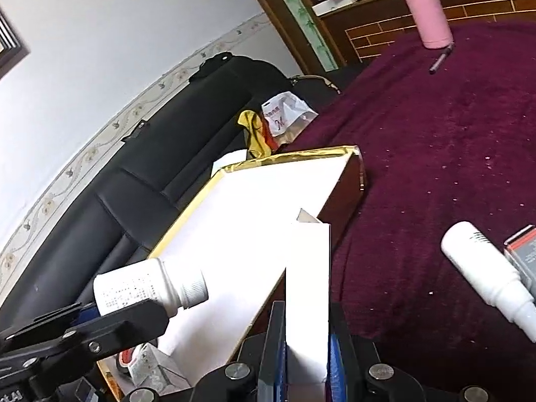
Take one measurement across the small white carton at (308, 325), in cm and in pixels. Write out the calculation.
Real size ≈ 1.4 cm
Opposite edges: (286, 324), (328, 326)
Size in the image = √((328 − 286)² + (326 − 324)²) = 42 px
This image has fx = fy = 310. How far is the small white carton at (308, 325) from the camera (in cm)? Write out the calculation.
Depth = focal length × real size ÷ size in the image = 310 × 1.4 ÷ 42 = 10.3 cm
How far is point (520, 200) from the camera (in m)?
0.214
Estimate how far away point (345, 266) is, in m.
0.266
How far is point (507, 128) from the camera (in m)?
0.273
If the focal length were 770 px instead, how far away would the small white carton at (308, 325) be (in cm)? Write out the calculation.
Depth = focal length × real size ÷ size in the image = 770 × 1.4 ÷ 42 = 25.7 cm
